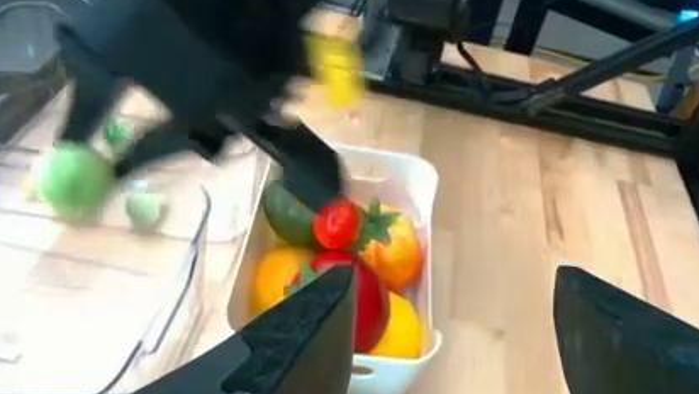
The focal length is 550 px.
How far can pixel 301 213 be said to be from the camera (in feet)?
1.297

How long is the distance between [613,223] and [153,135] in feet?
1.571

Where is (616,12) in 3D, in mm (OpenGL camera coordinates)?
(419, 289, -816)

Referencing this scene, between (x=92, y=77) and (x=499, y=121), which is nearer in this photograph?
(x=92, y=77)

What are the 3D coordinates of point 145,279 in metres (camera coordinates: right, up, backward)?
(-0.157, -0.064, -0.448)

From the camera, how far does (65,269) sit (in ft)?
1.473

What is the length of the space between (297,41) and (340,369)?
0.500 feet

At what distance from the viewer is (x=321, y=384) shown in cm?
8.1

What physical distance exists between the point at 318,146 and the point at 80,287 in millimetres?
279

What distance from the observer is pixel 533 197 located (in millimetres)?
570

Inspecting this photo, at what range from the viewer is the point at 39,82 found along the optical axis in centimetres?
56.9

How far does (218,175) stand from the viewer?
54.0cm

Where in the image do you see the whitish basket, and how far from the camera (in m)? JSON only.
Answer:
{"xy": [409, 187], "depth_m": 0.481}

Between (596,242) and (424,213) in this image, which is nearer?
(424,213)

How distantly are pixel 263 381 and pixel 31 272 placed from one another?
445mm

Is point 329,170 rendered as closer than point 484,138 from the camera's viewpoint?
Yes

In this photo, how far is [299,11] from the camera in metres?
0.219

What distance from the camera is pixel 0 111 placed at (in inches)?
21.21
